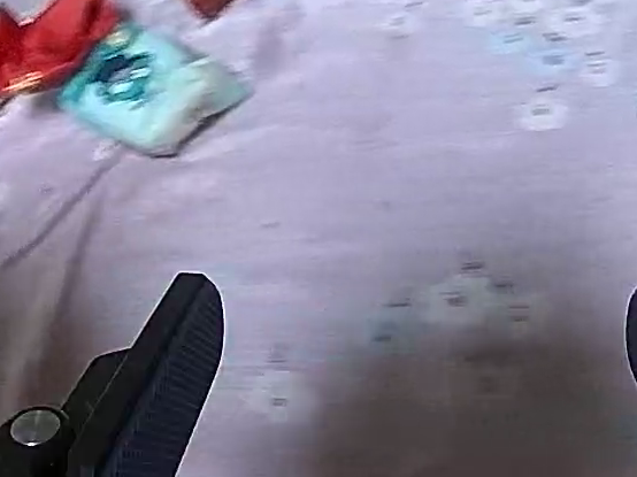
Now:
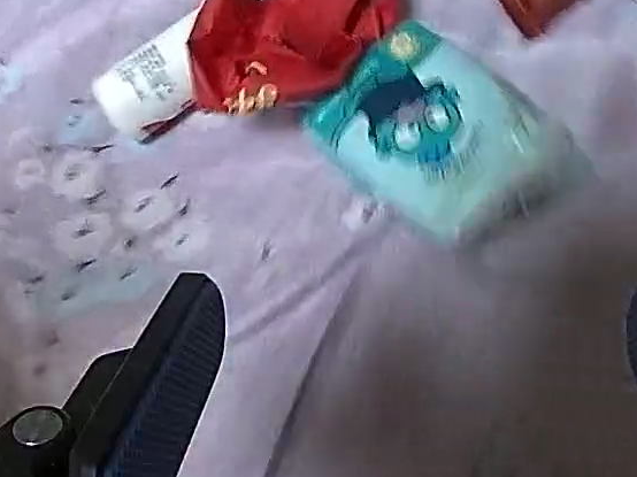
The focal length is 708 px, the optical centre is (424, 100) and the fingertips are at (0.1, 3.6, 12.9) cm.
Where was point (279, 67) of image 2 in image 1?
[41, 67]
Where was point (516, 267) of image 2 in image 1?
[202, 157]
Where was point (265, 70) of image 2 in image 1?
[29, 66]
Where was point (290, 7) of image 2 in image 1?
[45, 26]
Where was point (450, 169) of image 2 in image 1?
[146, 100]
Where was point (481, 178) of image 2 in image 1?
[168, 101]
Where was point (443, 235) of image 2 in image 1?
[143, 140]
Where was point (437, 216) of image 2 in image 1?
[138, 129]
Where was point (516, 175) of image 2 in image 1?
[188, 94]
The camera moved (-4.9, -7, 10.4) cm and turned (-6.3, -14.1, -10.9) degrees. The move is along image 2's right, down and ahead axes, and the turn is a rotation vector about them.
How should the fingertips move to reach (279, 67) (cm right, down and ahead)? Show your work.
Same point in image 1: (41, 67)
Lens distortion: too large to triangulate
Estimated depth ≈ 22.7 cm
Right of the camera = (x - centre x) * depth / focal length = (279 - 424) * 22.7 / 708 = -4.6 cm
Down from the camera = (y - centre y) * depth / focal length = (67 - 100) * 22.7 / 708 = -1.1 cm
Offset = (right, down, depth) - fingertips = (-4.6, -1.1, 22.7) - (0.1, 3.6, 12.9) = (-4.7, -4.7, 9.8) cm
Between the fingers? no
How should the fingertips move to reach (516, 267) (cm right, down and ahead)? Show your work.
Same point in image 1: (202, 157)
Lens distortion: small
With the camera's turn undone = (202, 157) rotated by (6.3, 14.1, 10.9) degrees = (383, 53)
Shift in y = 53 - 267 = -214 px
Pixels from centre = 53 - 100 = -47 px
Depth = (focal length * move down - pixels from centre * move ahead) / shift = (708 * (-7) - (-47) * 10.4) / (-214) = (-4956 - (-488.8)) / (-214) = -4467.2 / (-214) = 20.9 cm
Right of the camera ≈ 2.8 cm
Down from the camera ≈ 5.1 cm
Offset = (right, down, depth) - fingertips = (2.8, 5.1, 20.9) - (0.1, 3.6, 12.9) = (2.7, 1.5, 8.0) cm
Between the fingers? no
